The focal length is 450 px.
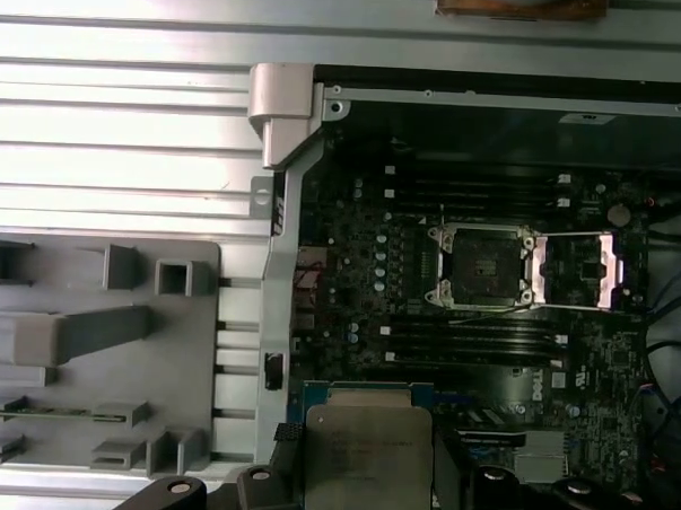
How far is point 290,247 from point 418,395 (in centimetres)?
12.0

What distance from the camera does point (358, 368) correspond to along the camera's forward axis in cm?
38.6

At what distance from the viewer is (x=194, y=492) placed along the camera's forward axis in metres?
0.099

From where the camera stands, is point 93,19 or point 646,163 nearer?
point 646,163

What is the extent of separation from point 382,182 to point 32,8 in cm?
37.4

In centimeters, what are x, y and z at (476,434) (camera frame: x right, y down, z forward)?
(9.5, 12.7, 31.1)

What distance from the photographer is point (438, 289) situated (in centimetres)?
38.6

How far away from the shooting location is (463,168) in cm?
39.1

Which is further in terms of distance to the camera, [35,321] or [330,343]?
[330,343]

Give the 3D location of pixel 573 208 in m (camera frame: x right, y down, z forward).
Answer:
(0.203, -0.041, 0.390)

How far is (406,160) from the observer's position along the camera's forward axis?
0.384m

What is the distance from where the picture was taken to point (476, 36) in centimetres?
42.3

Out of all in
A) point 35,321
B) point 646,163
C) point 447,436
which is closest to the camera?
point 447,436

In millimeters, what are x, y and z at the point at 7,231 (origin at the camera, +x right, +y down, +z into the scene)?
(-313, -22, 417)

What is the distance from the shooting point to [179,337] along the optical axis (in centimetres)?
40.2

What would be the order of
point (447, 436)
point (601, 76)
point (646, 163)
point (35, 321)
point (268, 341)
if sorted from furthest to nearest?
point (601, 76)
point (646, 163)
point (35, 321)
point (268, 341)
point (447, 436)

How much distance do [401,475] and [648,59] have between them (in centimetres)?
46.2

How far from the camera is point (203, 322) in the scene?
403 mm

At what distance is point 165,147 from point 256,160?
0.087 m

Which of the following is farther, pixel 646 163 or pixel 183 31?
pixel 183 31

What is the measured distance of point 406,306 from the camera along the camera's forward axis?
38.7 centimetres

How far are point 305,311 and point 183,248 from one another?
0.130m

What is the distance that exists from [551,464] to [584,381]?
0.076 m
